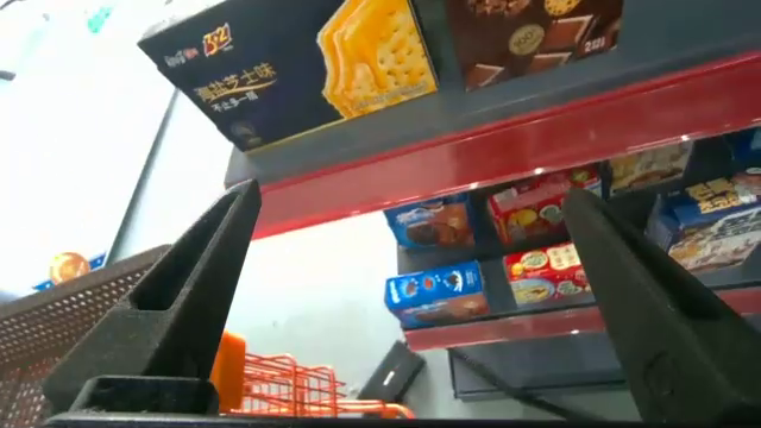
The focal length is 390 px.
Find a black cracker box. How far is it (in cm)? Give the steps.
Position in the image: (297, 65)
Edges: (183, 92), (414, 22)
Size in the image = √((414 - 183)² + (92 - 22)²) = 241 px
True size ≈ 16.0 cm
Depth = focal length · true size / size in the image = 390 · 16.0 / 241 = 25.9 cm
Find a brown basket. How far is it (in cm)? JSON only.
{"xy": [71, 315], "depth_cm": 44.6}
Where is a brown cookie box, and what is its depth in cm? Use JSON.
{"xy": [536, 29], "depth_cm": 21.6}
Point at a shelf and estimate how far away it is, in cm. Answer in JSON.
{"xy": [500, 142], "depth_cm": 24.4}
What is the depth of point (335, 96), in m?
0.268
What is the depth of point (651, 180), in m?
0.572
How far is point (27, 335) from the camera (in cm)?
47.7
